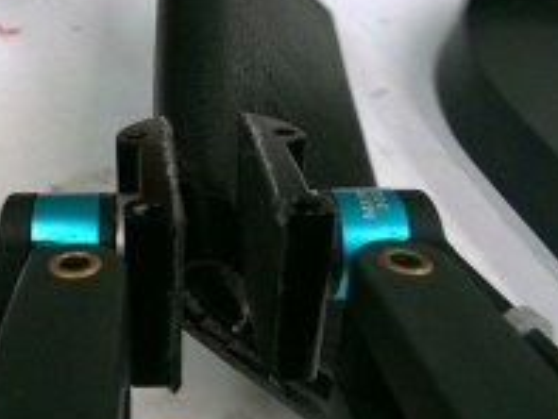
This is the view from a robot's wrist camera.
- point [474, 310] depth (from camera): 7.2 centimetres
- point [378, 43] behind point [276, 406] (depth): 10.8 centimetres
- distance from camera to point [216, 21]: 16.3 centimetres
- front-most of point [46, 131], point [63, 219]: point [63, 219]
